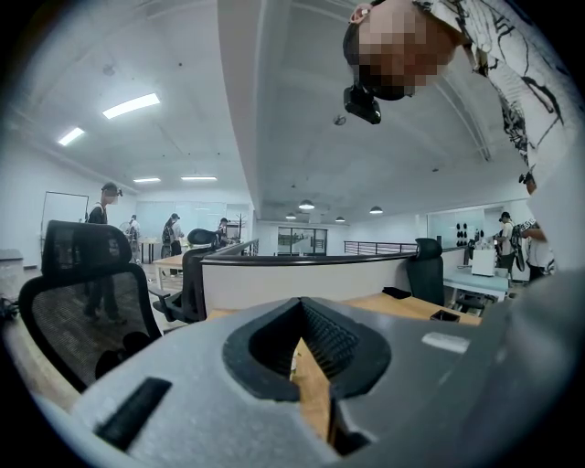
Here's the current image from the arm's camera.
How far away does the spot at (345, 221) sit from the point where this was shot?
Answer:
Somewhere near 21.7 feet.
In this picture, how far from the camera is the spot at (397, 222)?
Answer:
I'd estimate 16.8 feet.
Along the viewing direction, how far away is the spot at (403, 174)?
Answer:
Estimated at 12.6 feet.
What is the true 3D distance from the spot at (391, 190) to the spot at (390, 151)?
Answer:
That's roughly 8.3 feet.
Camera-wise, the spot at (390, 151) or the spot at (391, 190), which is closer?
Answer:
The spot at (390, 151), it seems.
